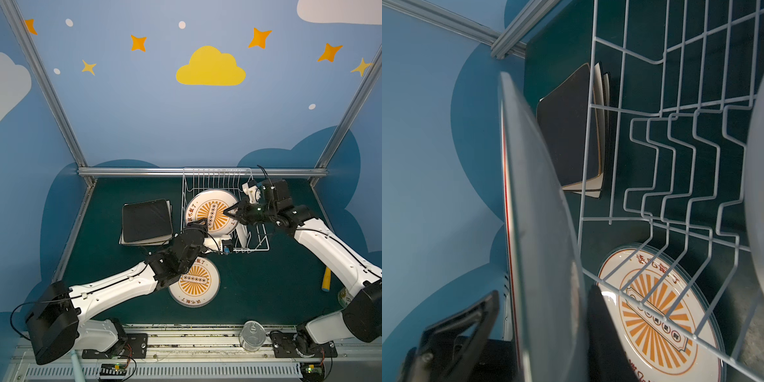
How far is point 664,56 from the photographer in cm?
30.0

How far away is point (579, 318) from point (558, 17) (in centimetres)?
64.2

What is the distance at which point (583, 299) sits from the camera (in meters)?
0.077

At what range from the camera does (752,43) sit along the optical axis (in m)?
0.223

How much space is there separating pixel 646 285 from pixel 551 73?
502 millimetres

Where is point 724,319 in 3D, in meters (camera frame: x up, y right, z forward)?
(-0.139, 0.177, 0.273)

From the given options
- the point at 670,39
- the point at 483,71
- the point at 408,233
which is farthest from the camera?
the point at 483,71

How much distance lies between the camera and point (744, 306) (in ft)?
0.841

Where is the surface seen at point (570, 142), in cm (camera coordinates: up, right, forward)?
(9.2, -0.4, 43.4)

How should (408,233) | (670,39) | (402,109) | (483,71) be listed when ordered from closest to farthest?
1. (670,39)
2. (402,109)
3. (408,233)
4. (483,71)

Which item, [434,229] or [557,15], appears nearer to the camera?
[557,15]

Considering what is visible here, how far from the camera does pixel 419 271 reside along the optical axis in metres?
0.648

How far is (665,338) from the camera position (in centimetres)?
31.5

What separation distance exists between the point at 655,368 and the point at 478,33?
33.25 inches

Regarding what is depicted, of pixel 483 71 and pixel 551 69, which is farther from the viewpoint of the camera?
pixel 483 71

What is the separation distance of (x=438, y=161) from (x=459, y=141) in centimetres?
8.0

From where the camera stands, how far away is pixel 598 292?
0.299 ft

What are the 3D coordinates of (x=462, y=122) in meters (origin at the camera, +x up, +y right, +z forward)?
(0.199, -0.341, 0.661)

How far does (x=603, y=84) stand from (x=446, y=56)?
51.7 cm

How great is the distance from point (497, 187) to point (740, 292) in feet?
2.206

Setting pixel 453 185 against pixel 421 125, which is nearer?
pixel 421 125

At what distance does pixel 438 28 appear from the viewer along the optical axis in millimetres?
590

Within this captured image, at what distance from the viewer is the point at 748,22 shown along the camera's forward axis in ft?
0.733
